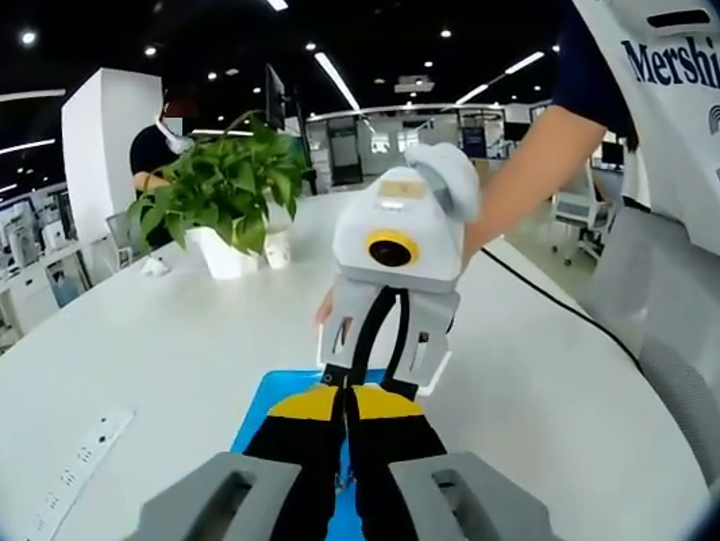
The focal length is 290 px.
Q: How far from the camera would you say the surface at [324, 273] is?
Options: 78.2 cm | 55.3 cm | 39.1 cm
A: 55.3 cm
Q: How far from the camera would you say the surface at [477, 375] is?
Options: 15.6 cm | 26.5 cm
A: 26.5 cm
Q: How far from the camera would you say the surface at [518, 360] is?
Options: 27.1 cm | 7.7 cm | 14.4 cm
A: 27.1 cm
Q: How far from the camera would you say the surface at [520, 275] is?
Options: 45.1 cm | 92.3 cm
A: 45.1 cm
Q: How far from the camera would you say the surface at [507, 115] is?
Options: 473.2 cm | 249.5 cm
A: 473.2 cm
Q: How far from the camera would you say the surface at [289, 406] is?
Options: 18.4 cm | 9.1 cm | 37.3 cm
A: 9.1 cm
